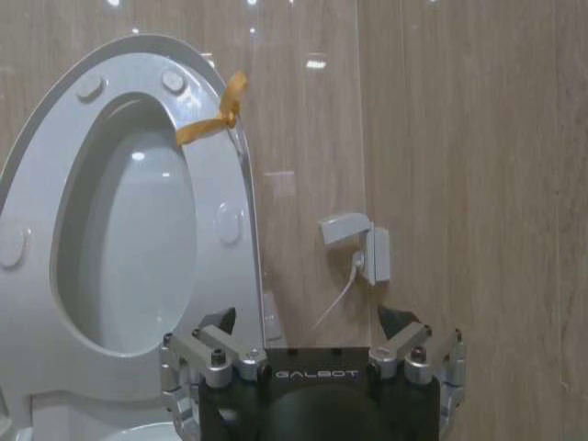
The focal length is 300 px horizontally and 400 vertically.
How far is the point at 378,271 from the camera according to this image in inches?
26.85

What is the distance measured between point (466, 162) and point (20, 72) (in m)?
0.990

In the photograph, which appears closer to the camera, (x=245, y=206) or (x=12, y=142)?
(x=245, y=206)

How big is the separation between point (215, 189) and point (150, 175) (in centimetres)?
15.1

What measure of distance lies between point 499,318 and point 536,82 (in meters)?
0.208

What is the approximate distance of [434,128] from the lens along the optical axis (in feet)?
1.622

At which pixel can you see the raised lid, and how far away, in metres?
[138,239], 0.491 metres

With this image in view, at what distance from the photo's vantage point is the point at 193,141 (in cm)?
45.7

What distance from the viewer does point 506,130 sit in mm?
346

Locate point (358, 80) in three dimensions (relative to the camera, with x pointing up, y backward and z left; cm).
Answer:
(27.8, -76.7, -15.6)

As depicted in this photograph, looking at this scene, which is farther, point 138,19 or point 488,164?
point 138,19

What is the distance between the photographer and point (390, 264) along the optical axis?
67.5 cm

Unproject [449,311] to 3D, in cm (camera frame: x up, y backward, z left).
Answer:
(-10.6, -47.2, -24.1)

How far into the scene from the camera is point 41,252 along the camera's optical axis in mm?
404

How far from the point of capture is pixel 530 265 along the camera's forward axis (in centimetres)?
32.1

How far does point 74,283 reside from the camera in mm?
431

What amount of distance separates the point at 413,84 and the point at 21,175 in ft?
2.124
